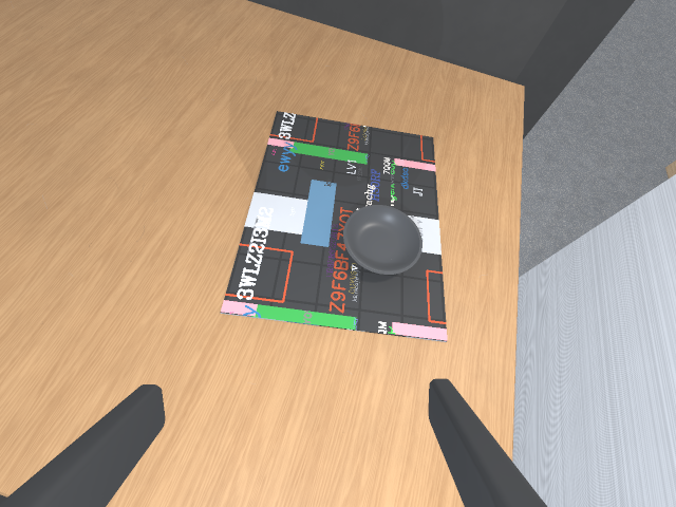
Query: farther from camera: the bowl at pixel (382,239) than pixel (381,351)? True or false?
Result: true
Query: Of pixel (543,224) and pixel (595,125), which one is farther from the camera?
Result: Pixel (595,125) is farther.
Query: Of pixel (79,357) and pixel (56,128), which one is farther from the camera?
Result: Pixel (56,128), I'd say.
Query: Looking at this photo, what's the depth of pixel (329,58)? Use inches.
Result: 20.6 inches or so.
